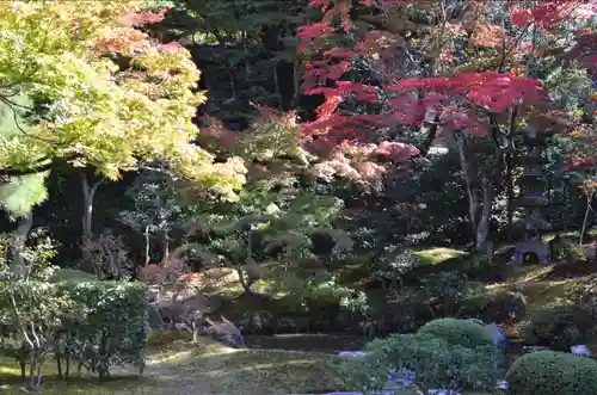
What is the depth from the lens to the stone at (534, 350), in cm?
889.8
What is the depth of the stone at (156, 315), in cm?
923.4
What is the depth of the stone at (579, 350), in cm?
812.5
